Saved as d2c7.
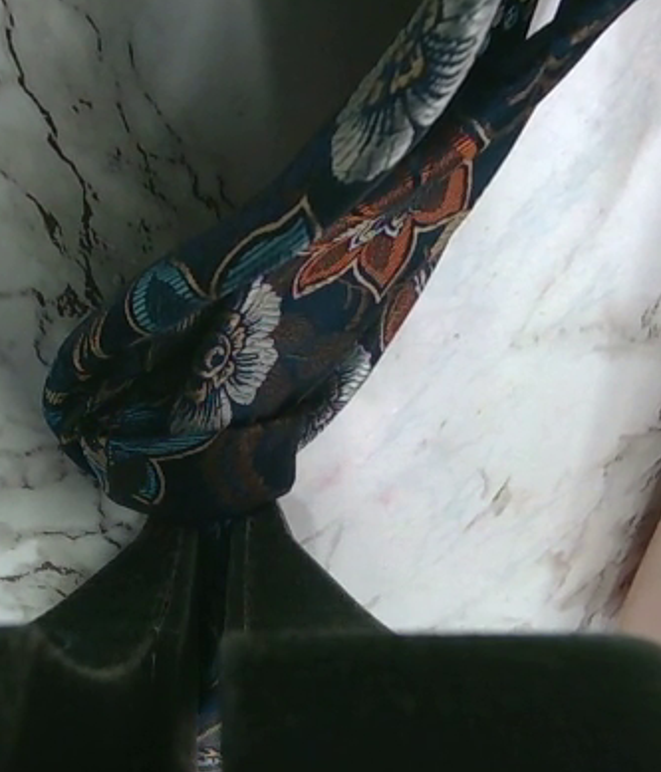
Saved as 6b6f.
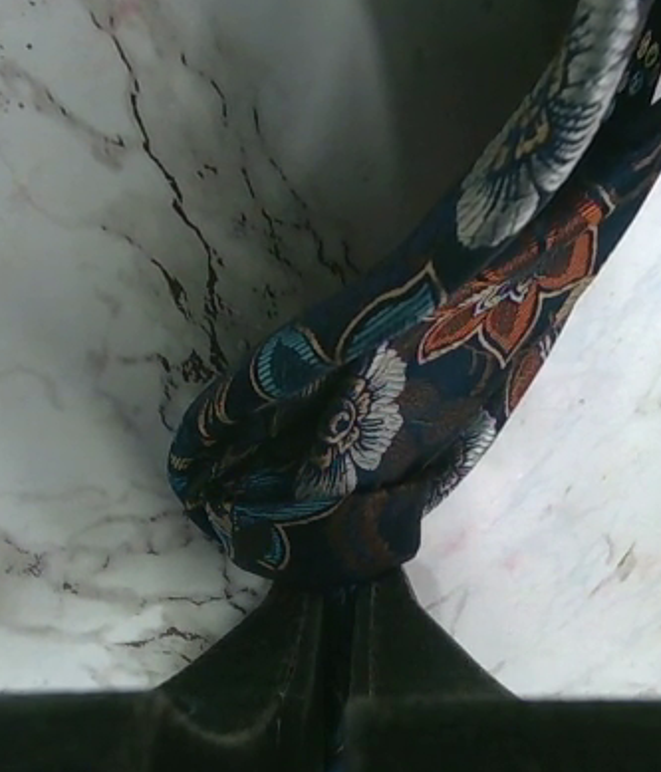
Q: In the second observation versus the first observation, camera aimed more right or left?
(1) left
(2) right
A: (1) left
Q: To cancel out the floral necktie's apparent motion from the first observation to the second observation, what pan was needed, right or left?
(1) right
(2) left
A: (1) right
